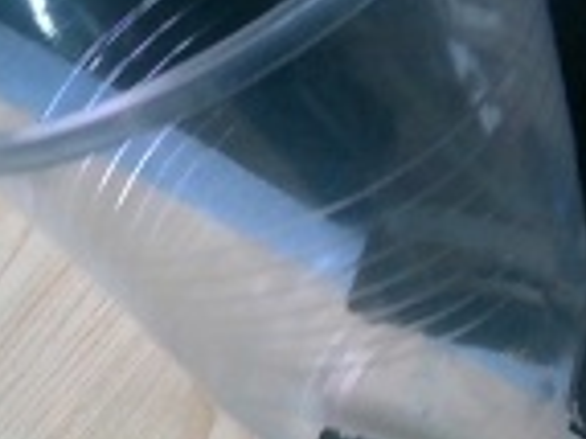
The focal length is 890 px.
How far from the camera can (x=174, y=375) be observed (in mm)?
313

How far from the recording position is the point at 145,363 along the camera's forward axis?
0.313 m

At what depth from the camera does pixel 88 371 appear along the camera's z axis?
0.298m

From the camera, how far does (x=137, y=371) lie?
0.308 metres

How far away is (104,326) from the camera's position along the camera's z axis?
0.319m
